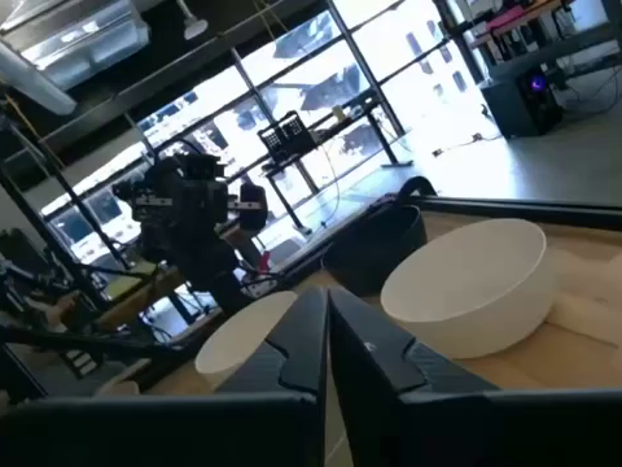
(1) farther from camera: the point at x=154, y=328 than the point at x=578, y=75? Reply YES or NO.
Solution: NO
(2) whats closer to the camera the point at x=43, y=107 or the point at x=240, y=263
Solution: the point at x=240, y=263
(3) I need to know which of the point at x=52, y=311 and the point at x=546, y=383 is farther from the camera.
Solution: the point at x=52, y=311
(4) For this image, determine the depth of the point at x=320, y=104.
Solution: 3.88 m
